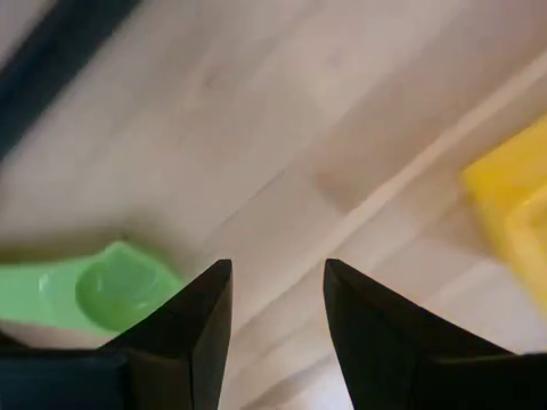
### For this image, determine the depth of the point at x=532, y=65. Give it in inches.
8.0 in.

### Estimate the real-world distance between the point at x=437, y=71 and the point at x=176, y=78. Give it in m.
0.130 m.

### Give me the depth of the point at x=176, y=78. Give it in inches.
6.6 in.

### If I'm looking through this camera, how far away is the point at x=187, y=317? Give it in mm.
68 mm.

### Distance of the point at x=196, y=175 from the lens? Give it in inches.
7.4 in.

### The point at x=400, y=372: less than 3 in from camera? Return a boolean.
True

